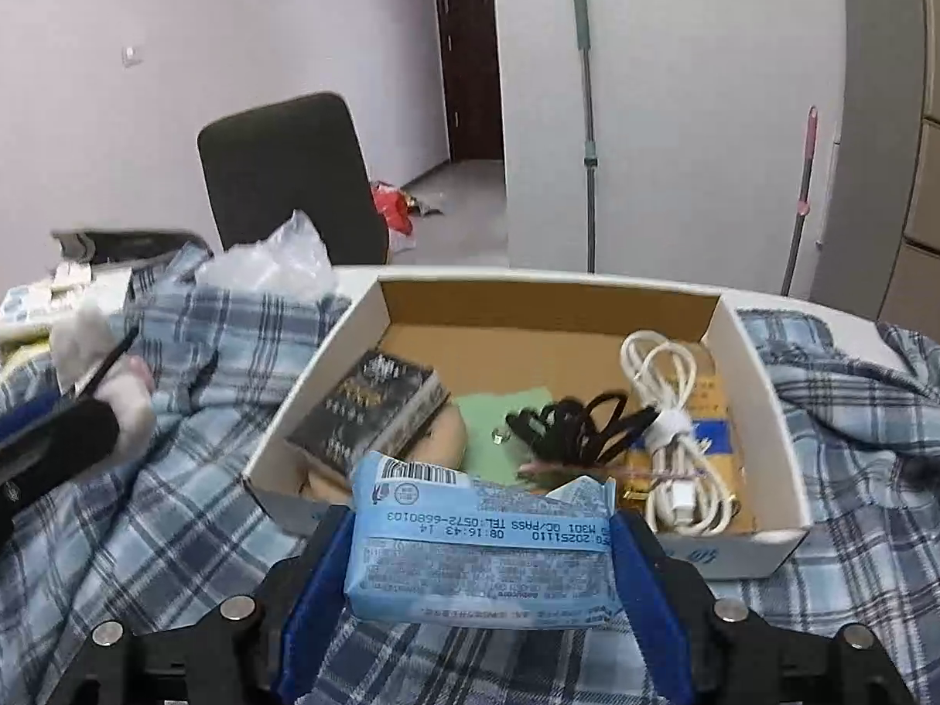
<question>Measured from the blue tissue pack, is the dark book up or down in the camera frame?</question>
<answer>up</answer>
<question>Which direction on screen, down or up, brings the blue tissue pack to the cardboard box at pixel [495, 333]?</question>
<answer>up</answer>
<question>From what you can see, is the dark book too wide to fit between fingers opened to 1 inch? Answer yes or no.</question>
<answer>yes</answer>
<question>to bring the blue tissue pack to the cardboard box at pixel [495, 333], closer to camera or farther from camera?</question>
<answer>farther</answer>
